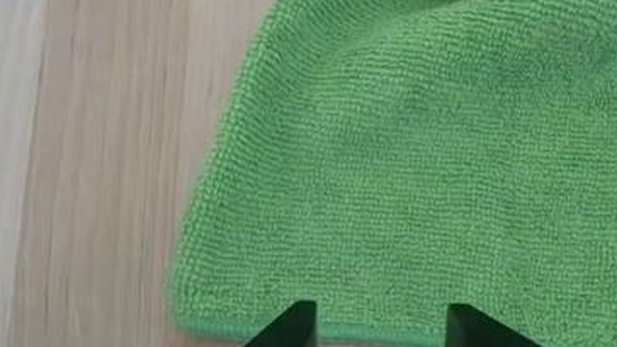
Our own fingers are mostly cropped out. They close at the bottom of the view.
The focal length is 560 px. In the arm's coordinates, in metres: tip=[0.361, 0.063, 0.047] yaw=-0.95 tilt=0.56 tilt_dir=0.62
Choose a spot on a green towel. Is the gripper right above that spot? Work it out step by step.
Green towel: pixel (553, 130)
Spot straight below the gripper: (377, 335)
Offset right in the image: about 0.054 m
Offset up in the image: about 0.061 m
Image right, in the arm's axes = (cos(yaw), sin(yaw)) = (cos(-0.95), sin(-0.95)) = (0.582, -0.813)
Image up, in the arm's axes = (-sin(yaw), cos(yaw)) = (0.813, 0.582)
Move = offset right * image right + offset up * image up = 0.054 * (0.582, -0.813) + 0.061 * (0.813, 0.582) = (0.081, -0.008) m
New position = tip + move = (0.361, 0.063) + (0.081, -0.008) = (0.442, 0.055) m
Distance to move = sqrt(0.081^2 + (-0.008)^2) = 0.081 m
Lined up (within 0.02 m)? 0.081 >= 0.02, so no
